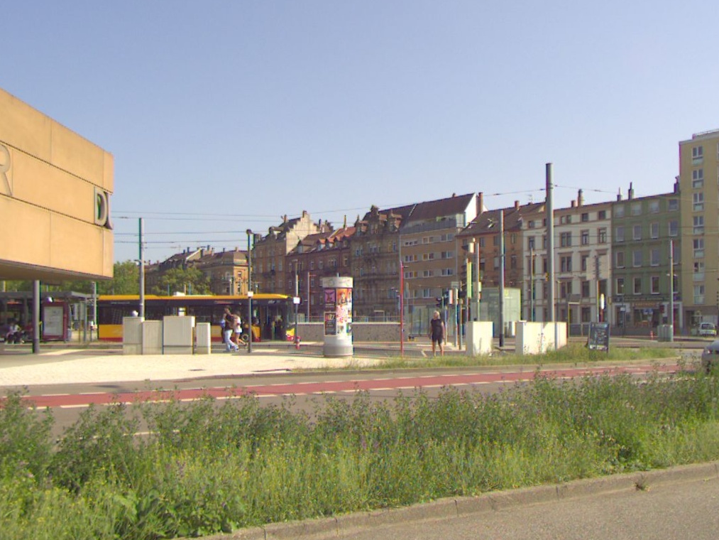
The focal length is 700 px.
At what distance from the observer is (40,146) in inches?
867

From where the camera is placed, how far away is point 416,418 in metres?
6.50

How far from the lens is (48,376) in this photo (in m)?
16.3

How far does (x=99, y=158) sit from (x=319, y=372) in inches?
553

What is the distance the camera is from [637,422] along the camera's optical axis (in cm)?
721

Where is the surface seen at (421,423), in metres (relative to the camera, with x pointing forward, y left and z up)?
(6.49, -0.57, -1.38)

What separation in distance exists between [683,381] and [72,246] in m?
20.8

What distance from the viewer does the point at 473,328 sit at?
2236 centimetres

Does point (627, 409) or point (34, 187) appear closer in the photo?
point (627, 409)

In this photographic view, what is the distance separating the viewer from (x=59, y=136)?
76.8ft

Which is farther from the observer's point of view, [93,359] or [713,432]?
[93,359]

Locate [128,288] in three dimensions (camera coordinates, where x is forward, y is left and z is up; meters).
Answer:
(42.15, 14.12, -1.14)

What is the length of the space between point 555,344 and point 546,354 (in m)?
0.92

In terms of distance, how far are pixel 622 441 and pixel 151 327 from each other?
2229 cm

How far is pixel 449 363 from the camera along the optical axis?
2018 cm

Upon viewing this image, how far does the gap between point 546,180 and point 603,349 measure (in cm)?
702

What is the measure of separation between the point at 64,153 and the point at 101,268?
4.68 m

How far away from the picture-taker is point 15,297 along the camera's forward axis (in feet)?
139

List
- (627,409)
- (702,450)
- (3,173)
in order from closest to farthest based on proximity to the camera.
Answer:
(702,450), (627,409), (3,173)

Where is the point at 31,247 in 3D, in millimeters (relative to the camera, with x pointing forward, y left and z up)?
(21233, 10131, 656)

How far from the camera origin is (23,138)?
21004mm

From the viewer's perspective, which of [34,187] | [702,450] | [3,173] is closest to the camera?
[702,450]

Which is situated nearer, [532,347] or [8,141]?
[8,141]
